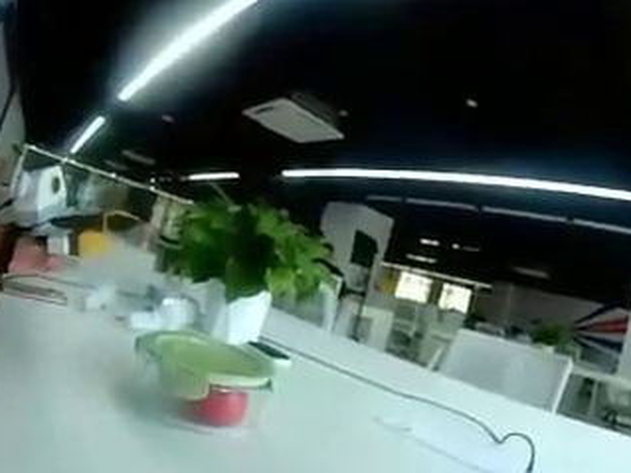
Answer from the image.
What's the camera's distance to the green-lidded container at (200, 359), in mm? 462 mm
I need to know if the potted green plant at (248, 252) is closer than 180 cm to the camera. yes
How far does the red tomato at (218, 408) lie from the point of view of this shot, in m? 0.402 m
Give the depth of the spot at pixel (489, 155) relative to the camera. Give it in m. 3.673 m
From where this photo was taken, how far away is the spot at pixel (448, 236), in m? 5.043 m
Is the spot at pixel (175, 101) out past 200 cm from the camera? yes
